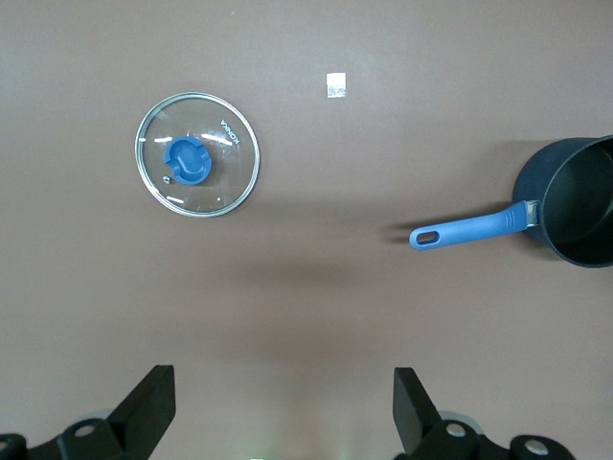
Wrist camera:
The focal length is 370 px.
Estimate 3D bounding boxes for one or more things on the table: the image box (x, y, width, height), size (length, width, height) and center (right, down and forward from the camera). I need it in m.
- glass pot lid: [135, 92, 125, 126]; [0.167, 0.164, 0.053]; [-0.152, -0.097, 0.499] m

